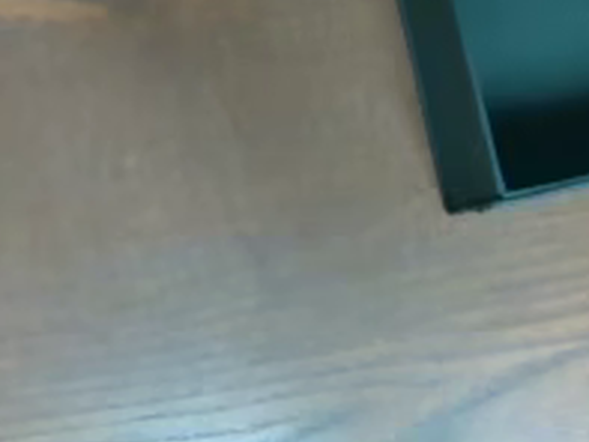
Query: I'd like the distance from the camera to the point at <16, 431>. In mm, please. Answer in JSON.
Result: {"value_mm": 404}
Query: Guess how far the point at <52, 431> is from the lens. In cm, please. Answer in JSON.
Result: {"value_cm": 40.5}
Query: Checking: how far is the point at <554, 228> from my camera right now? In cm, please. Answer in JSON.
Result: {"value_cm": 41.3}
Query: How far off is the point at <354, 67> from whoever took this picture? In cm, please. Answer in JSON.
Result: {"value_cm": 41.3}
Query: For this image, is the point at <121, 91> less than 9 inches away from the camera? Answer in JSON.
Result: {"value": false}
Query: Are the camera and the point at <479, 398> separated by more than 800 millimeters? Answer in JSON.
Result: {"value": false}
